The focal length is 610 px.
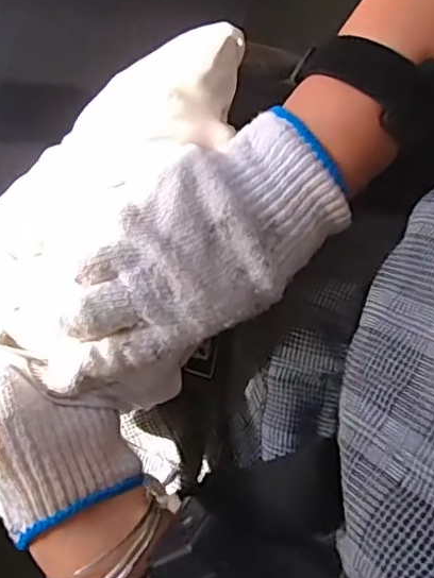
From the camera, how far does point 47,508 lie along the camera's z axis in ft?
0.825

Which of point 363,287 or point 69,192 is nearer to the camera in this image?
point 69,192

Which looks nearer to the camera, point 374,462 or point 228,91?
point 374,462

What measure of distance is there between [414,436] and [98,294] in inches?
5.02

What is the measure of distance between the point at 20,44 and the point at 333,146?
16.8cm

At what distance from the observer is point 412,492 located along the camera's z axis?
0.679ft

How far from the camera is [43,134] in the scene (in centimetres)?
29.4

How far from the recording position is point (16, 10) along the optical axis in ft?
0.978

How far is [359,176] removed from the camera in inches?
10.78

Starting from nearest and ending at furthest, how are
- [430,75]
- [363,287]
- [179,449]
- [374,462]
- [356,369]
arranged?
[374,462] < [356,369] < [430,75] < [363,287] < [179,449]

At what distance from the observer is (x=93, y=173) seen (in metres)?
0.275

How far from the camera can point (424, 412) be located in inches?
8.47

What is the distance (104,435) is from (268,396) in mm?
84

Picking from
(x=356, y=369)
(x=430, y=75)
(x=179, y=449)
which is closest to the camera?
(x=356, y=369)

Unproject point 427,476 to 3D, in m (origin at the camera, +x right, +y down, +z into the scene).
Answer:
(0.061, 0.055, 0.206)

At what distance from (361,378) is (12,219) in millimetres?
164

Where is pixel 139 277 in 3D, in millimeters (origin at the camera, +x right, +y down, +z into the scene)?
(-34, -5, 259)

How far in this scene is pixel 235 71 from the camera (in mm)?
314

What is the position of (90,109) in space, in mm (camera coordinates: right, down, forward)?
(-62, -88, 284)

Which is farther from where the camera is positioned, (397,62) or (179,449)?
(179,449)

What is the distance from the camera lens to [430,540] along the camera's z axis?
0.644ft

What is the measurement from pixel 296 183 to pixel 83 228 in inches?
3.79

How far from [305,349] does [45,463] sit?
0.430ft
